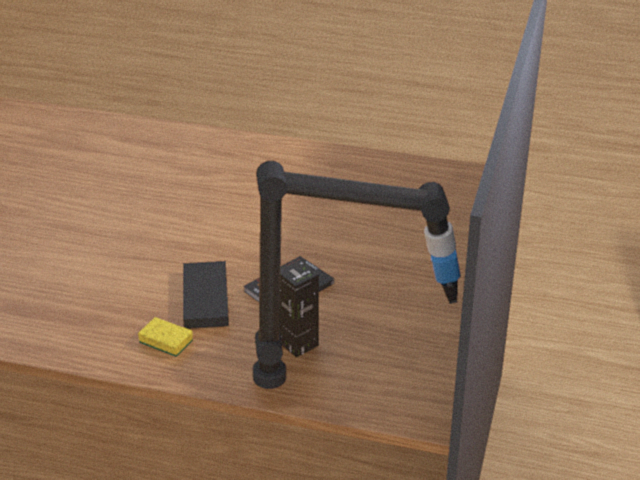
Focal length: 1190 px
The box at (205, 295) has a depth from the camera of 9 ft.
